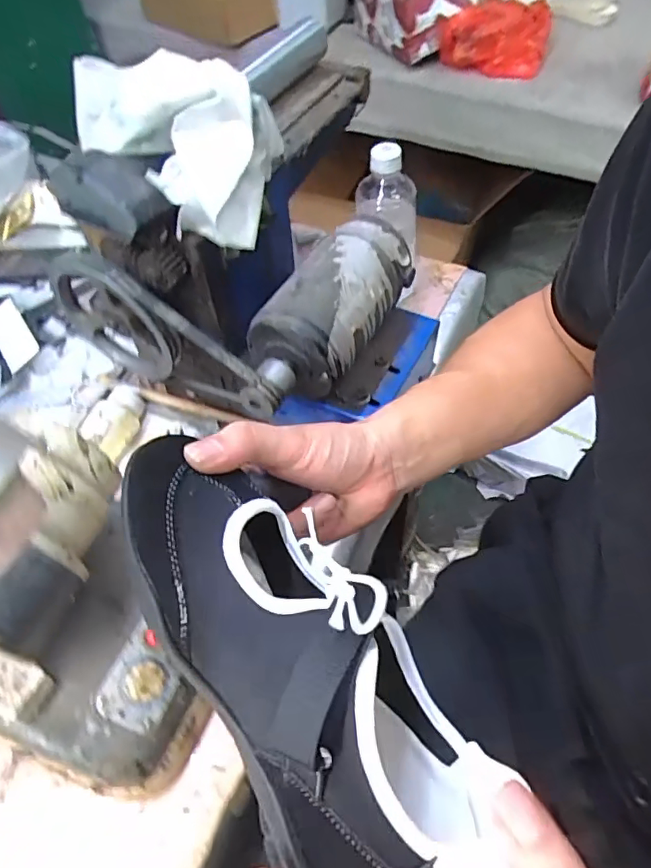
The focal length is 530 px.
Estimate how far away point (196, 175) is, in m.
0.360
